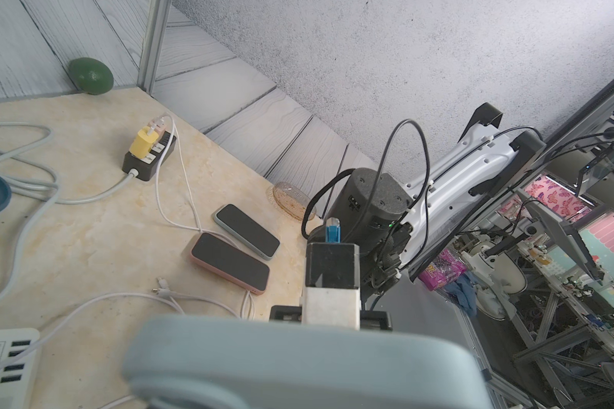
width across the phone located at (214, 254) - 6.4 centimeters
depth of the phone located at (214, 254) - 46.4 centimeters
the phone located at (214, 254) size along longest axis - 14.8 centimeters
